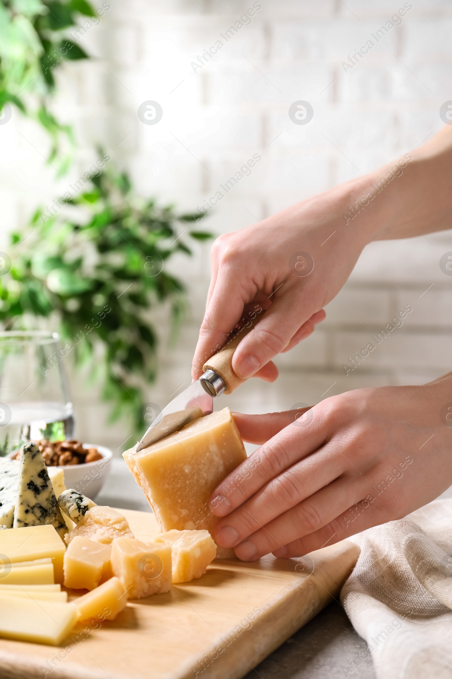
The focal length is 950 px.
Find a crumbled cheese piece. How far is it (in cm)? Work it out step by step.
Location: (100, 525)
Opposite edges: (65, 534), (127, 523)
Apparent span = √((127 − 65)² + (534 − 523)²) = 63 px
Real span ≈ 3.9 cm
Depth = focal length × real span / apparent span = 950 × 3.9 / 63 = 58.8 cm
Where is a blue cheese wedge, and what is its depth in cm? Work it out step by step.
Location: (36, 494)
Opposite edges: (26, 443), (62, 539)
Apparent span = √((62 − 26)² + (539 − 443)²) = 103 px
Real span ≈ 6.3 cm
Depth = focal length × real span / apparent span = 950 × 6.3 / 103 = 58.1 cm
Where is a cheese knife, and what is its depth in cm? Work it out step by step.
Location: (202, 387)
Opposite edges: (137, 452), (263, 314)
Apparent span = √((263 − 137)² + (452 − 314)²) = 187 px
Real span ≈ 12.1 cm
Depth = focal length × real span / apparent span = 950 × 12.1 / 187 = 61.5 cm
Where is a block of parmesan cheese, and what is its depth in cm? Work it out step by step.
Location: (189, 472)
Opposite edges: (159, 525), (226, 408)
Apparent span = √((226 − 159)² + (525 − 408)²) = 135 px
Real span ≈ 8.4 cm
Depth = focal length × real span / apparent span = 950 × 8.4 / 135 = 59.1 cm
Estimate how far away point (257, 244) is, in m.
0.62
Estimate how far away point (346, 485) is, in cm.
56.9
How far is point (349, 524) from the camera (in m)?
0.57
